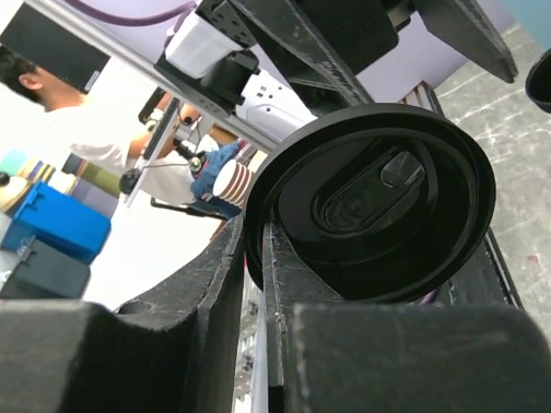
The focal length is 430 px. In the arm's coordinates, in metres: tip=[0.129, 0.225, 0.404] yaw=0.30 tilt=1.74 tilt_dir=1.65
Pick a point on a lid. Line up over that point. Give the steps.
Lid: at (378, 190)
Spot straight below the gripper: (253, 227)
Error right in the image ≈ 0.031 m
Error up in the image ≈ 0.016 m
Image right, in the arm's axes = (cos(yaw), sin(yaw)) = (cos(0.30), sin(0.30)) = (0.955, 0.296)
Image up, in the arm's axes = (-sin(yaw), cos(yaw)) = (-0.296, 0.955)
Move = error right × image right + error up × image up = 0.031 × (0.955, 0.296) + 0.016 × (-0.296, 0.955) = (0.025, 0.024) m
Goal = tip + move = (0.129, 0.225) + (0.025, 0.024) = (0.154, 0.249) m
Distance to move = √(0.025² + 0.024²) = 0.035 m
Lined up before moving (within 0.02 m)? 0.035 ≥ 0.02, so no
